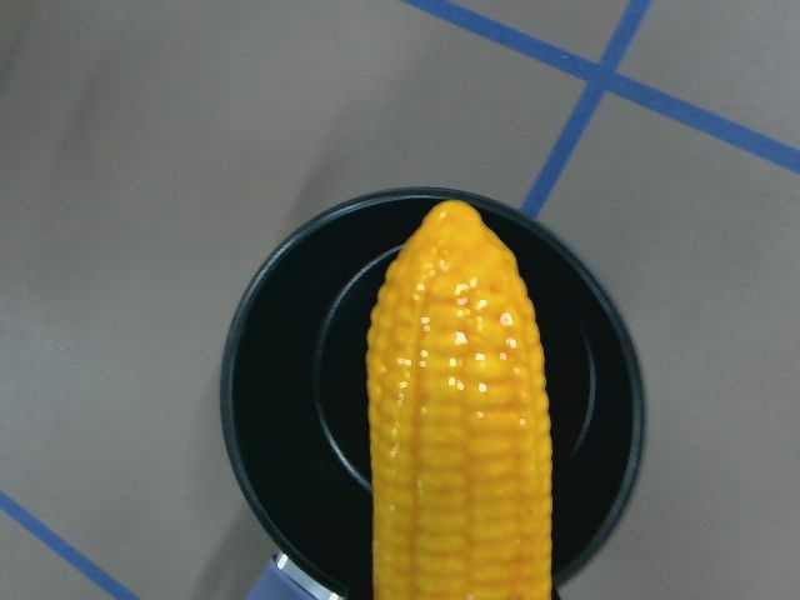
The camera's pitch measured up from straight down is 13°.
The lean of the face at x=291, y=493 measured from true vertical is 1°.
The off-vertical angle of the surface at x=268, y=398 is 1°.
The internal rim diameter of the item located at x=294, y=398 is 6.3 inches.
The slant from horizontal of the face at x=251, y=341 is 88°.
